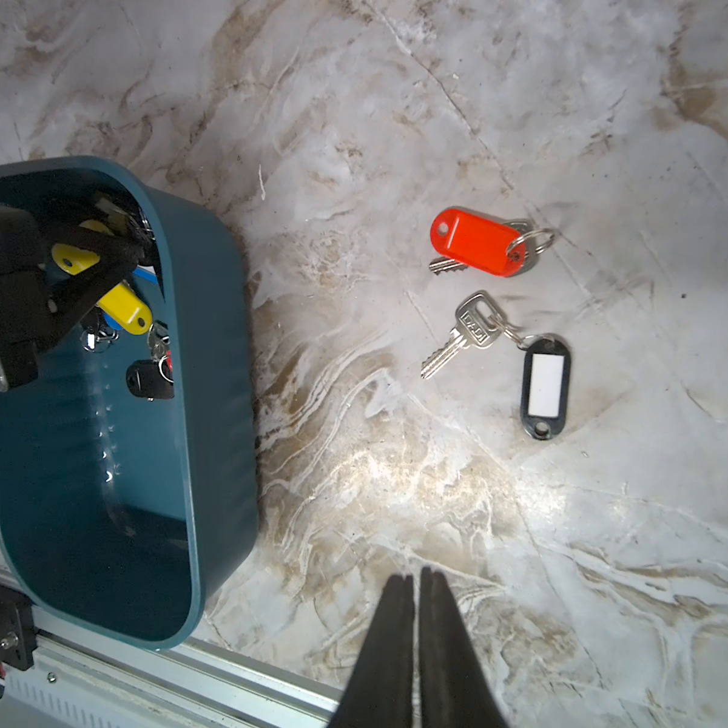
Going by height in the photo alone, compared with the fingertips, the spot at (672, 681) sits lower.
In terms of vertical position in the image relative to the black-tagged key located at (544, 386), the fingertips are further down.
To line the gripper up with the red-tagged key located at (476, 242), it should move 0.027 m to the right and 0.047 m up.
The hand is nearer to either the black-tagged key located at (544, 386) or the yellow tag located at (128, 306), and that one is the black-tagged key.
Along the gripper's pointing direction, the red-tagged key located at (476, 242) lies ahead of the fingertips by 0.141 m.
